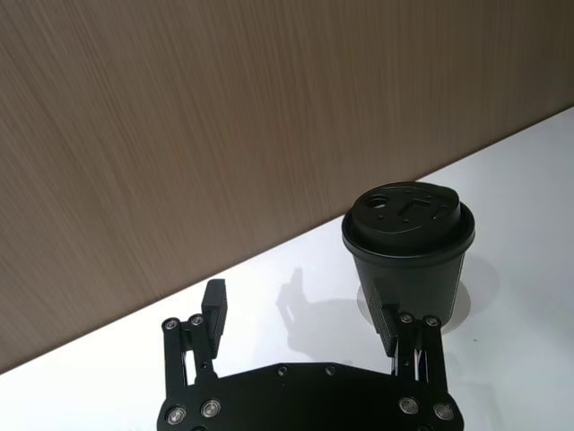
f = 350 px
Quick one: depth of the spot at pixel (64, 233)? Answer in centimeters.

Close to 32.0 cm.

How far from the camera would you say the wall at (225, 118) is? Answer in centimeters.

About 34.6 cm.

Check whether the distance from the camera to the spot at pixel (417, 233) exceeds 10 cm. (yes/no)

Yes

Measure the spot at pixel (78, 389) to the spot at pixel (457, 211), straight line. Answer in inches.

Around 13.3 in.

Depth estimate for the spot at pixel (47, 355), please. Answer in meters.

It's about 0.348 m away.

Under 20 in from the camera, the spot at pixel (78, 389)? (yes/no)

Yes

